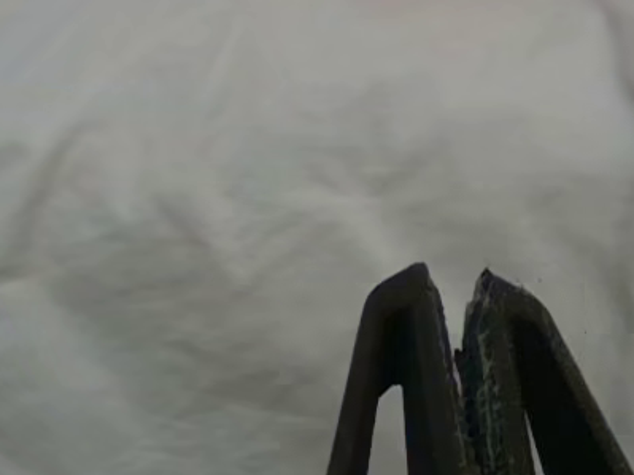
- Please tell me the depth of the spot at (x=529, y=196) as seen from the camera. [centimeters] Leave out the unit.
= 51.1
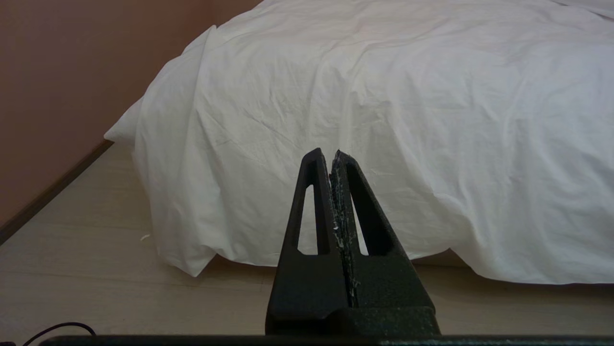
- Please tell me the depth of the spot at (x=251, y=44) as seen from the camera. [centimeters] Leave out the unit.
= 65.6
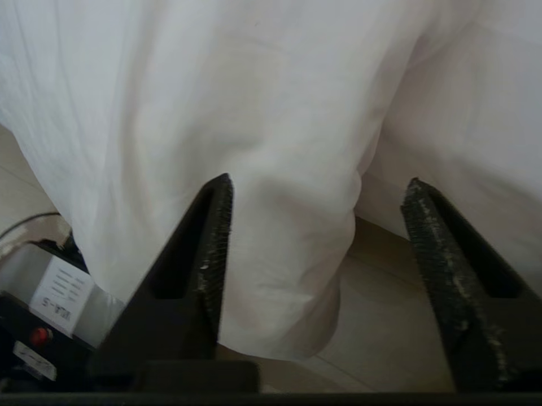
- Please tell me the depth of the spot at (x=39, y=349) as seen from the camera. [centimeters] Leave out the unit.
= 63.7
